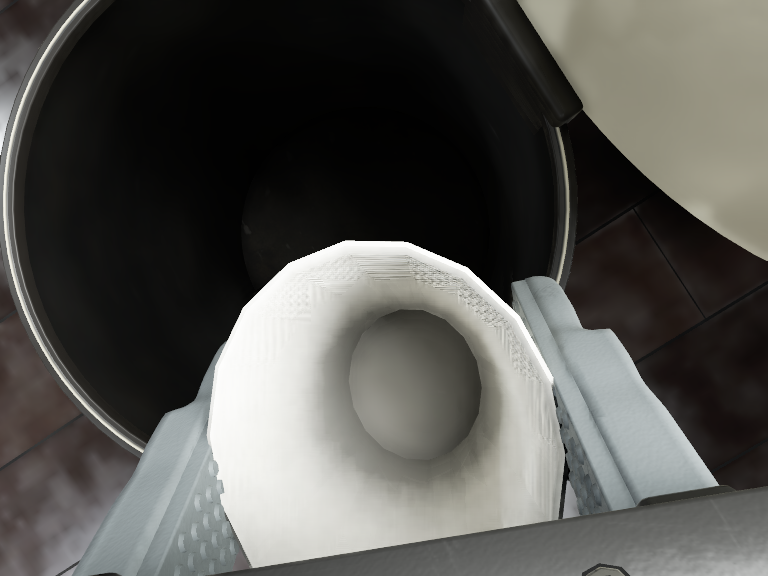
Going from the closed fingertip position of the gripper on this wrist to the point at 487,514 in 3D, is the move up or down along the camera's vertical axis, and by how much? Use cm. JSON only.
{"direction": "down", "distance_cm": 3.7}

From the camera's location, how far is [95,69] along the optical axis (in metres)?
0.291

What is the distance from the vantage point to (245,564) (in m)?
0.630

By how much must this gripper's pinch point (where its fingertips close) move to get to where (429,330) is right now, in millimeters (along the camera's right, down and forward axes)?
(13, 0, 43)

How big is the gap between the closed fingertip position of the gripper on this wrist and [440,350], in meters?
0.046

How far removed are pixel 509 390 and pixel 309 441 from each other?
52 millimetres

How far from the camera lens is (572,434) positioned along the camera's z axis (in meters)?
0.096

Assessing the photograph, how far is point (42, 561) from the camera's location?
2.128ft

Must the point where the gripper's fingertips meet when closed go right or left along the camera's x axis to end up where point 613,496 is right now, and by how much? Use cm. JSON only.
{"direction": "right", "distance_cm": 2.8}

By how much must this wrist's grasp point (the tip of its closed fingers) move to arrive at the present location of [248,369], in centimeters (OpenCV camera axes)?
(-2.9, 0.3, -3.0)

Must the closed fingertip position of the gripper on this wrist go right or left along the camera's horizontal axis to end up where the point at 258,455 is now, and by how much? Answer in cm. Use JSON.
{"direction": "left", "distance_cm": 2.8}

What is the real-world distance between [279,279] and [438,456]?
10.5 centimetres

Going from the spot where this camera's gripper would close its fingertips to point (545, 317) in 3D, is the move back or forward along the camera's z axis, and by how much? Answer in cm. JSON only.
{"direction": "back", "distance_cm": 2.7}

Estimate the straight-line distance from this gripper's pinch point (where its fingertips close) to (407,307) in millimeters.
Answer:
40

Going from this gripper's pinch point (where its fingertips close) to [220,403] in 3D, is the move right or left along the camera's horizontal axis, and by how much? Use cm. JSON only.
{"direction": "left", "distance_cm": 3.2}

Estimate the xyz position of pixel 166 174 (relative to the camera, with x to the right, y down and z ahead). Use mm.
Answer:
(-145, -76, 409)

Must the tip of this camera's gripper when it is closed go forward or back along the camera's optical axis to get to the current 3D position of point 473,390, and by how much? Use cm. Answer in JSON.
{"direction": "forward", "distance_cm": 4.1}

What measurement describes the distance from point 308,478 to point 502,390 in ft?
0.171

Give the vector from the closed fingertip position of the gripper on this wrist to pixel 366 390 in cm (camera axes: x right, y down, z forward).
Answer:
(-0.7, 1.9, 4.5)

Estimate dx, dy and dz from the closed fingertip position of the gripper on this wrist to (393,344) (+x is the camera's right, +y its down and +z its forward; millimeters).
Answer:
(1, 5, 44)
